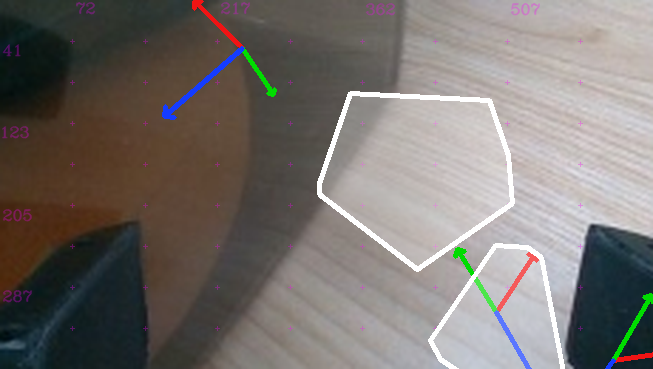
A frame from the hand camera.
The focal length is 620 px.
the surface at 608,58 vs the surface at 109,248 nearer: surface at 109,248
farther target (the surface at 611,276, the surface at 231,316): surface at 231,316
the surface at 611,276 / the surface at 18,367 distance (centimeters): 8.1
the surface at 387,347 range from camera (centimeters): 14.5
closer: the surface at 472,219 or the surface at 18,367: surface at 18,367
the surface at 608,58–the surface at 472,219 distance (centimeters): 8.0
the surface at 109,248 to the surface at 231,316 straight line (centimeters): 7.3
